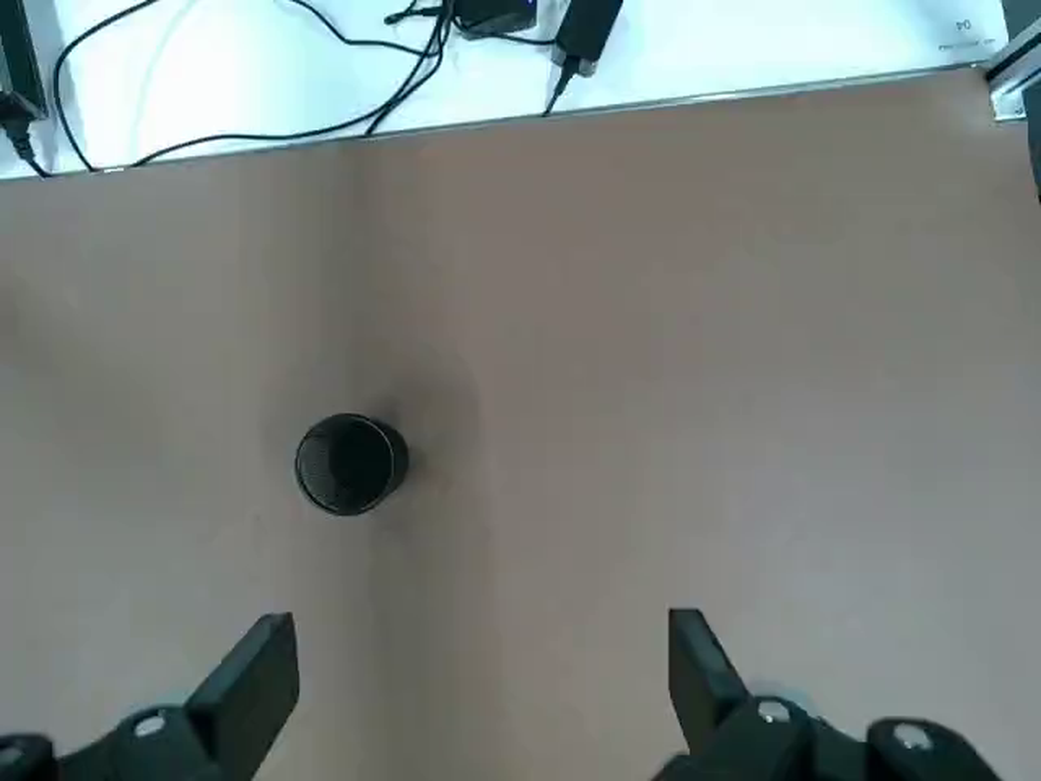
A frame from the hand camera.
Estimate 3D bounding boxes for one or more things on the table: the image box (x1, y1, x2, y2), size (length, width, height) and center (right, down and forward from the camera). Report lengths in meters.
black cup: [294, 413, 410, 516], [0.097, 0.087, 0.081], [-0.158, 0.067, 0.611] m

